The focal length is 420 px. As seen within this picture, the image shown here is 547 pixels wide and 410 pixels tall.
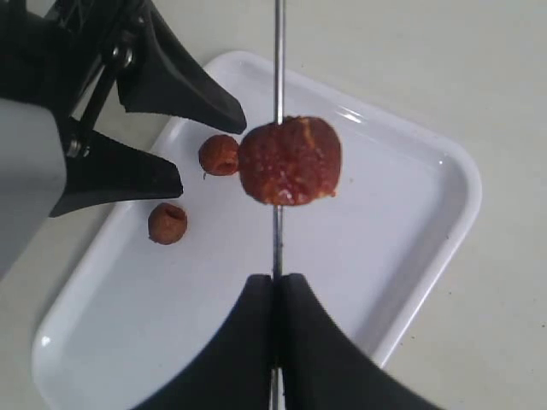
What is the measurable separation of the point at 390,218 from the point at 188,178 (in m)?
0.132

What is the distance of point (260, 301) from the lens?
9.8 centimetres

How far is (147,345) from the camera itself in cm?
25.8

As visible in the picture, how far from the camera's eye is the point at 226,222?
25.6cm

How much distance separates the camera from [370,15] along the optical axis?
253 millimetres

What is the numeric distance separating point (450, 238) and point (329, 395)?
0.154 metres

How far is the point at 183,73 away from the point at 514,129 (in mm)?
160

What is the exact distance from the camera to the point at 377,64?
0.243m

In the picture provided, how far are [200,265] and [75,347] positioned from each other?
10.7 centimetres

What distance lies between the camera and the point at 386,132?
22.6 cm

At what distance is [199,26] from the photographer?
31.0cm

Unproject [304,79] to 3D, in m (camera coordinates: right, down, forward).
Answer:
(0.019, -0.065, 0.252)

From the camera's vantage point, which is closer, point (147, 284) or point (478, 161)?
point (478, 161)

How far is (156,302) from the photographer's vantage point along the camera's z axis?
0.263 m

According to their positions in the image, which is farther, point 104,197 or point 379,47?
point 379,47

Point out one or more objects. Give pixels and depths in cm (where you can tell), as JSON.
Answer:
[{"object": "thin metal skewer", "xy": [278, 51]}, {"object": "white tray", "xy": [410, 196], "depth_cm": 21.6}]

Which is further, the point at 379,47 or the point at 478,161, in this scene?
the point at 379,47

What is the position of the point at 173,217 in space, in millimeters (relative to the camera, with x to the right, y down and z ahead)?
(-60, 17, 253)
